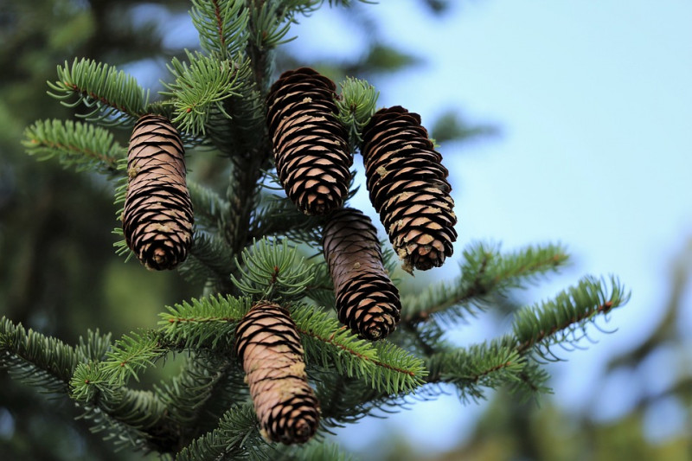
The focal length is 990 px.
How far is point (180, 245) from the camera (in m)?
0.60
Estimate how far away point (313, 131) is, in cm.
64.0
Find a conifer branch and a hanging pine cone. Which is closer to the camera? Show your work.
Conifer branch: pixel (481, 281), depth ~ 80.0 cm
Hanging pine cone: pixel (409, 188), depth ~ 62.8 cm
Comparison: 62.8 < 80.0
Answer: hanging pine cone
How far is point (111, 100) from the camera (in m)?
0.69
